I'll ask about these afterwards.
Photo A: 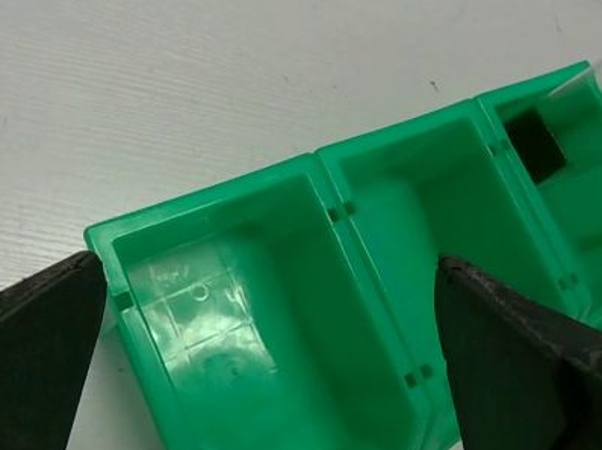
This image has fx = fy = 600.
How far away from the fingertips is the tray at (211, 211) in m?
0.141 m.
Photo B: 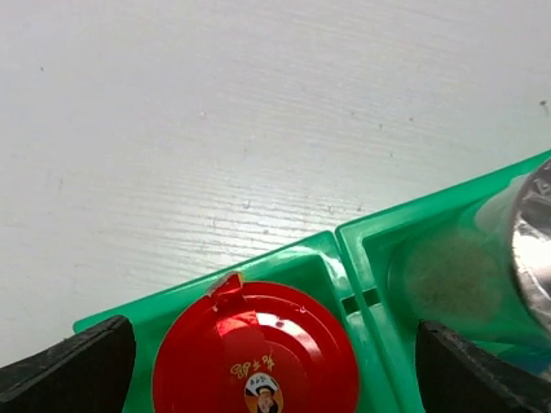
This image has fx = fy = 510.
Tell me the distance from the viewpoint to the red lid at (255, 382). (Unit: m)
0.158 m.
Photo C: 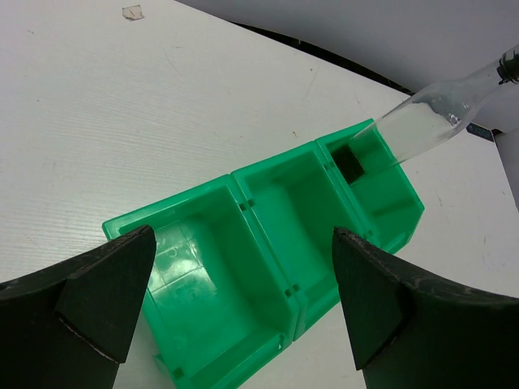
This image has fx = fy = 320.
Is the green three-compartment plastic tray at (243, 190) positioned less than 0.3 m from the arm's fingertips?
Yes.
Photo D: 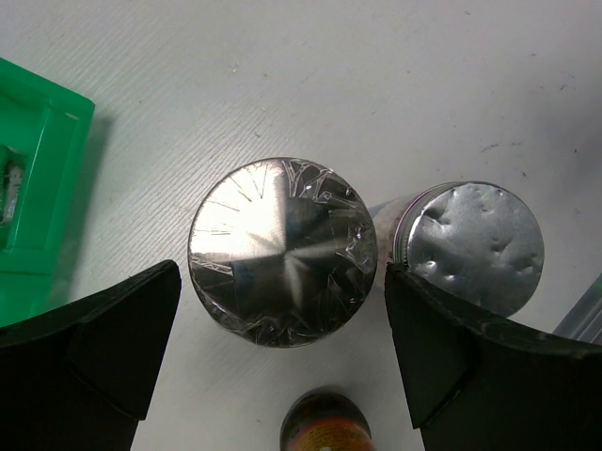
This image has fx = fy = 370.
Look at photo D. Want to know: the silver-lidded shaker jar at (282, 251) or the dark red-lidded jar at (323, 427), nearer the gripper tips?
The silver-lidded shaker jar.
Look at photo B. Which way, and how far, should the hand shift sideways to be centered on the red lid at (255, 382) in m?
Left 0.005 m.
